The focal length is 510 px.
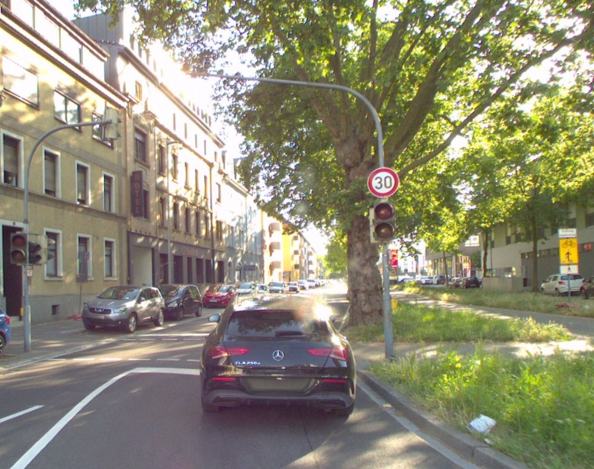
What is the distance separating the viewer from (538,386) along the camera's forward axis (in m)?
6.08

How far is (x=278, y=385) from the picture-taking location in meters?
5.13

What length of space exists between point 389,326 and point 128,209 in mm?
16953

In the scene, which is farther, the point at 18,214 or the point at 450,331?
the point at 18,214

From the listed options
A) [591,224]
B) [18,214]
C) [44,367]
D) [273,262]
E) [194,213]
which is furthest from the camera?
[273,262]

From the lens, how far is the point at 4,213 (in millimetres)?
16453

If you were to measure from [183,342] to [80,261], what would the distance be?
10.2 m

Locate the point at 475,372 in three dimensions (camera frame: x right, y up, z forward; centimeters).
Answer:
(220, -178, 710)

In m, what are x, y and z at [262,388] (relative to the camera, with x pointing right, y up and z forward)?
(-0.38, -1.55, 5.08)

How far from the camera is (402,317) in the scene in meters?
18.5

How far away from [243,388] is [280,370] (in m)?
0.43

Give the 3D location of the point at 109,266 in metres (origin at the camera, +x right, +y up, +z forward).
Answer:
(-9.72, -1.57, 24.56)

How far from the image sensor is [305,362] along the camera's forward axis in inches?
205

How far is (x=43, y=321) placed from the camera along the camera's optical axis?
18166mm

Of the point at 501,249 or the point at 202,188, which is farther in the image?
the point at 501,249

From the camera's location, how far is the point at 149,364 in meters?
9.53

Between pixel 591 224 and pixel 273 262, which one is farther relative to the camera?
pixel 273 262

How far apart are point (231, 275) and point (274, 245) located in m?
24.7

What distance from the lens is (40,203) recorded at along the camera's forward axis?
18.7 m

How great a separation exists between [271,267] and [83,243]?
173ft

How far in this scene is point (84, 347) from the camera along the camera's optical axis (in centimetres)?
1269

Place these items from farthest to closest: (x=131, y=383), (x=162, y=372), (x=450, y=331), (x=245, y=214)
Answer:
1. (x=245, y=214)
2. (x=450, y=331)
3. (x=162, y=372)
4. (x=131, y=383)

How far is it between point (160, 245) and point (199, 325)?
45.1 feet
